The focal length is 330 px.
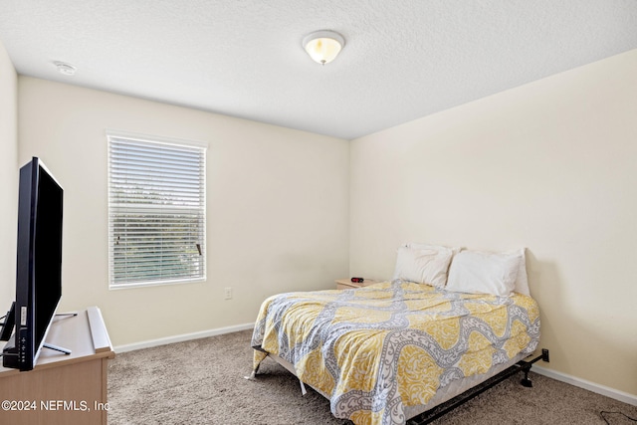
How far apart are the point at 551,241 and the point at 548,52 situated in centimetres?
144

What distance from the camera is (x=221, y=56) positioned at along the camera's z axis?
7.97 ft

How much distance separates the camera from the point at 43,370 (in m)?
1.21

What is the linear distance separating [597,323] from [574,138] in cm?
141

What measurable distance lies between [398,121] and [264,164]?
1.68 m

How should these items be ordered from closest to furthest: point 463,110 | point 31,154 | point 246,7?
point 246,7
point 31,154
point 463,110

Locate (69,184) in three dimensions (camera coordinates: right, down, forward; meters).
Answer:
(-2.18, -0.24, 2.93)

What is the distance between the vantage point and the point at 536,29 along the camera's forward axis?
6.83 feet

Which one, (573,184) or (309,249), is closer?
(573,184)

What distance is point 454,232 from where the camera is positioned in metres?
3.45

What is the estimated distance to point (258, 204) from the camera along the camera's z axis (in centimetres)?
397

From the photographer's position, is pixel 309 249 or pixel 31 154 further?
pixel 309 249

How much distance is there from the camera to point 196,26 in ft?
6.77

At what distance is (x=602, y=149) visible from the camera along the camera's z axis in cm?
247

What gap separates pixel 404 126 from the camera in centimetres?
401

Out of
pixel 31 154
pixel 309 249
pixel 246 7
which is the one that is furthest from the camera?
pixel 309 249

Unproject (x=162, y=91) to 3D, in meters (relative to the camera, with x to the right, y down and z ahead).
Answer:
(-1.43, -1.11, 3.06)

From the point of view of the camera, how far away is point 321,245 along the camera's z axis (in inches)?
178

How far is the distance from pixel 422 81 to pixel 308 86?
38.8 inches

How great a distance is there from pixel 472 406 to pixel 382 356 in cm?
107

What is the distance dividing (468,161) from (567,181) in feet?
2.91

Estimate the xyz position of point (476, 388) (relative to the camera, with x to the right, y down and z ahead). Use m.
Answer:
(1.18, 1.32, 2.50)

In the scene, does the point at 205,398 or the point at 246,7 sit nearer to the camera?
the point at 246,7
